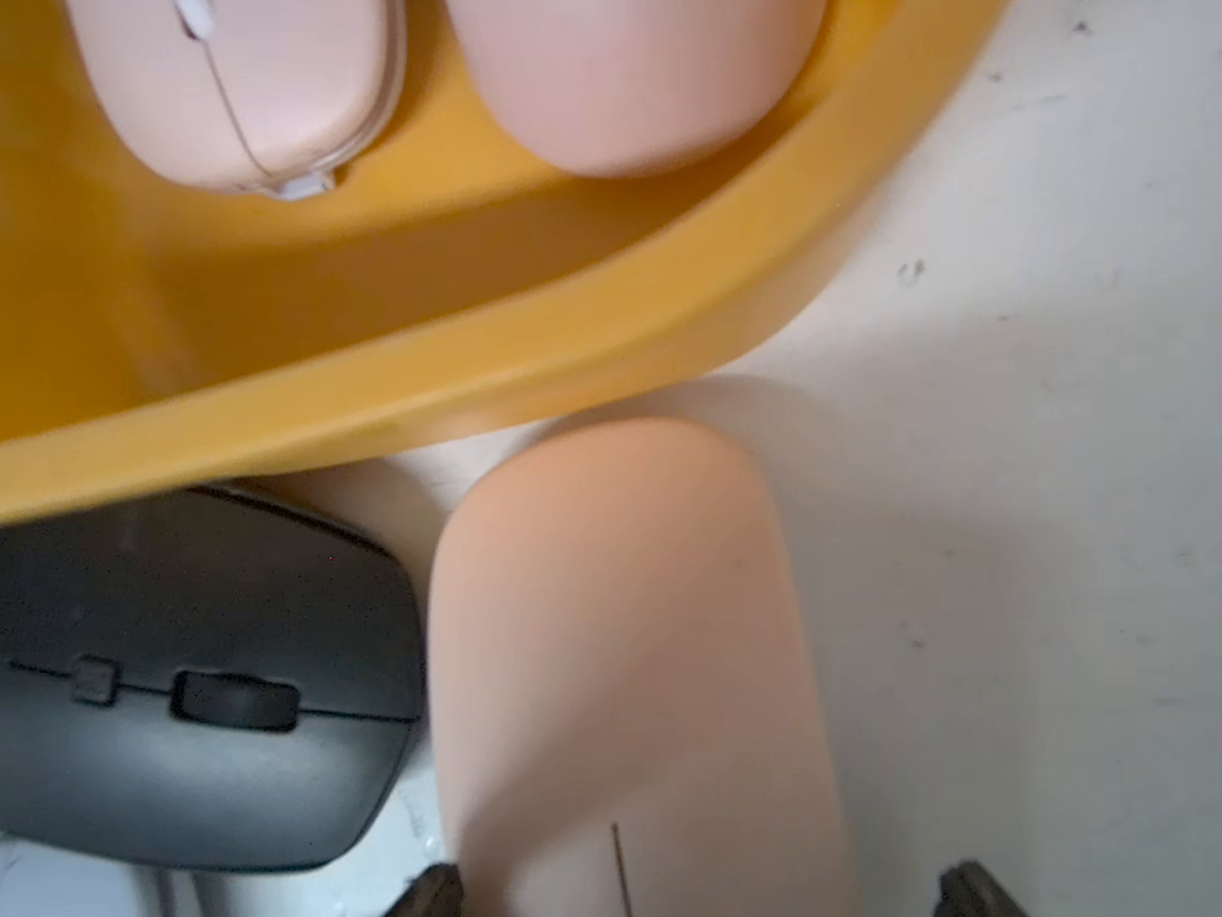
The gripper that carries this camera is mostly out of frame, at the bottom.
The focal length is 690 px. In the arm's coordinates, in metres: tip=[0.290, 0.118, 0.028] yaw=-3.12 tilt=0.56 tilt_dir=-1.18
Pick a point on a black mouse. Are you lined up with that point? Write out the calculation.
Black mouse: pixel (149, 684)
Going straight down, the gripper lands at: (729, 848)
Error right in the image ≈ -0.080 m
Error up in the image ≈ 0.026 m
Image right, in the arm's axes = (cos(yaw), sin(yaw)) = (cos(-3.12), sin(-3.12)) = (-1.000, -0.022)
Image up, in the arm's axes = (-sin(yaw), cos(yaw)) = (0.022, -1.000)
Move = error right × image right + error up × image up = -0.080 × (-1.000, -0.022) + 0.026 × (0.022, -1.000) = (0.081, -0.024) m
Target = tip + move = (0.290, 0.118) + (0.081, -0.024) = (0.371, 0.094) m
Length of the move = √(0.081² + (-0.024)²) = 0.084 m
Lined up (within 0.02 m)? 0.084 ≥ 0.02, so no
